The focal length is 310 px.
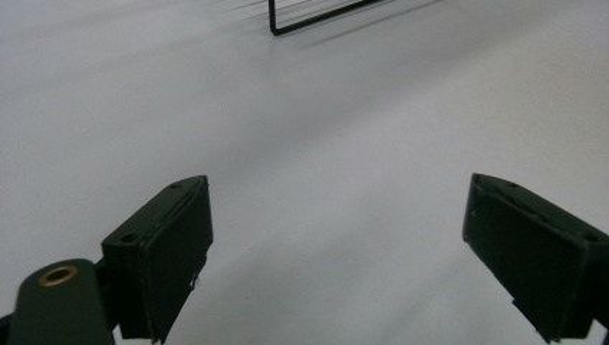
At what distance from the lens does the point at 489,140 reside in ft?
0.582

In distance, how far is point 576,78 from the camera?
218 millimetres

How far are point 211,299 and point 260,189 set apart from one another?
53 mm

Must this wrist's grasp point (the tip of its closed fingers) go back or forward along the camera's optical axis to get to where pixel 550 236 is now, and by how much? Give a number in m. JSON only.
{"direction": "back", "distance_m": 0.048}

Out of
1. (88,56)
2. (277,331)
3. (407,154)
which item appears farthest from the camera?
(88,56)

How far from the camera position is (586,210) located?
152mm

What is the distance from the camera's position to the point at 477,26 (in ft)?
0.836

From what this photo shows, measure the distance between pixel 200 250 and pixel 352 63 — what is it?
17.3 cm

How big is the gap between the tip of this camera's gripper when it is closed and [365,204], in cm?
3.9

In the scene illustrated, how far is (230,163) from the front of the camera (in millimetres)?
158

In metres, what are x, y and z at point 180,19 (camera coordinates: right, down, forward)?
(-0.096, -0.118, 0.238)

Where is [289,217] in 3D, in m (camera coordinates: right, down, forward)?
(-0.007, 0.020, 0.141)

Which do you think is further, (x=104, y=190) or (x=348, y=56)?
(x=348, y=56)

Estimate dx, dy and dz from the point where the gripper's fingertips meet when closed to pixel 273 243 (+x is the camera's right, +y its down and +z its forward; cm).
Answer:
(-2.3, 2.3, 2.0)

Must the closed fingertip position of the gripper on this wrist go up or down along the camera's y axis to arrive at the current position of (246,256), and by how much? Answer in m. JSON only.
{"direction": "down", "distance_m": 0.027}

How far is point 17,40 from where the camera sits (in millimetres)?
210

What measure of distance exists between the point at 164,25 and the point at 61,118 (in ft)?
0.348

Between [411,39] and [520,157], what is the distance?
0.397 feet

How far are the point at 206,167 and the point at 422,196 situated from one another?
0.108 metres

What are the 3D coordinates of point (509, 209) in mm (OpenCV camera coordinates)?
(50, 9, 76)

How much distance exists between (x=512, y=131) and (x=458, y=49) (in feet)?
0.278

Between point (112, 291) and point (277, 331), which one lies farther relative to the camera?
point (277, 331)

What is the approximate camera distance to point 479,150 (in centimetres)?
17.2

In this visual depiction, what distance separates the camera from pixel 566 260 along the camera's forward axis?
0.063 meters

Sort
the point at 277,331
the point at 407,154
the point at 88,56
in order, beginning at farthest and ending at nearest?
the point at 88,56 → the point at 407,154 → the point at 277,331

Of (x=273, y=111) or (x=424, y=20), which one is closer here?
(x=273, y=111)

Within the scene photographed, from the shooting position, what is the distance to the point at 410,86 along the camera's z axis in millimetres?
202
